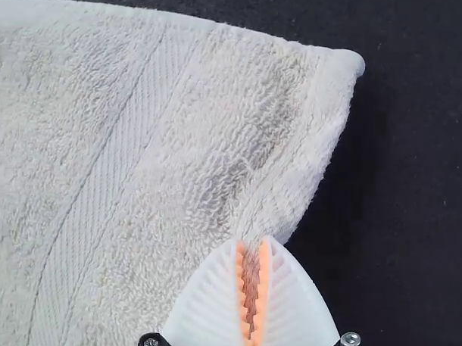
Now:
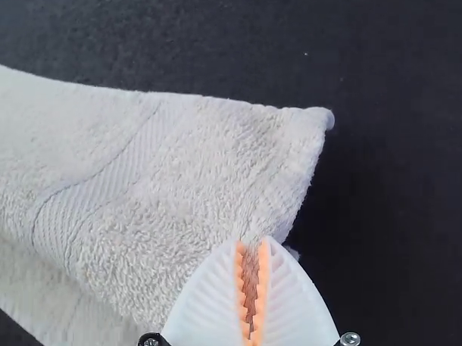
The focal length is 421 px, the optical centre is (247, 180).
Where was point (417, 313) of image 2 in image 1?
out of view
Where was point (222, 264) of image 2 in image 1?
moved
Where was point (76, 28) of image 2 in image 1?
out of view
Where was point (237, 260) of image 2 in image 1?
moved
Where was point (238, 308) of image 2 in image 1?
moved
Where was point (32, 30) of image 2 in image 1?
out of view
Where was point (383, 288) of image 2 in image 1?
out of view
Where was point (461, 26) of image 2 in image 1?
out of view
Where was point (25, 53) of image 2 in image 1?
out of view
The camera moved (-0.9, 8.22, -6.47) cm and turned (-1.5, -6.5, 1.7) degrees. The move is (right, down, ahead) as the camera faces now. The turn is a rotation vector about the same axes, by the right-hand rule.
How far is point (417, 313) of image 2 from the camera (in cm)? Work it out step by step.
In image 1: out of view, so can't triangulate
Depth by eye ≈ 15.6 cm
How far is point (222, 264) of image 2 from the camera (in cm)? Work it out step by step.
In image 1: it moved, so can't triangulate
Depth by eye ≈ 12.6 cm
